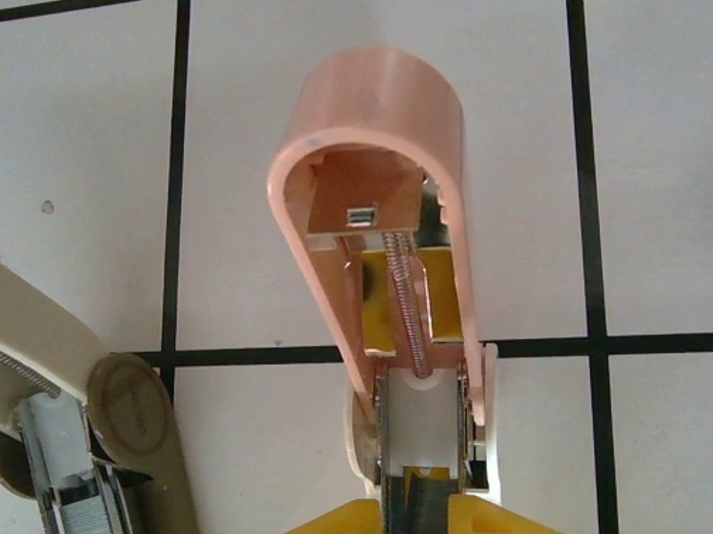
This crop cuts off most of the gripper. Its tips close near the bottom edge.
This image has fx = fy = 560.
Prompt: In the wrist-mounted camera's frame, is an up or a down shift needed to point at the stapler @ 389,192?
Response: up

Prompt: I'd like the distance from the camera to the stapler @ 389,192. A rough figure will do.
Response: roughly 63 millimetres

